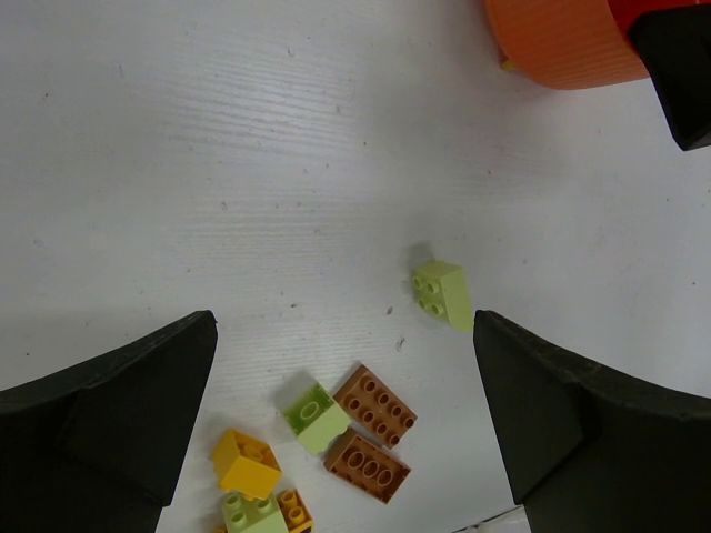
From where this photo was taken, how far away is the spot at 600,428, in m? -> 0.071 m.
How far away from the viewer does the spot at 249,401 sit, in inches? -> 10.6 in.
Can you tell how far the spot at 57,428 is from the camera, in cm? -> 7.5 cm.
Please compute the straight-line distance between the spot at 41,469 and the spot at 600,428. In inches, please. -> 3.7 in.
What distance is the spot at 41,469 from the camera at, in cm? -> 7.2 cm.
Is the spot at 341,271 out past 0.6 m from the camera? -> No.
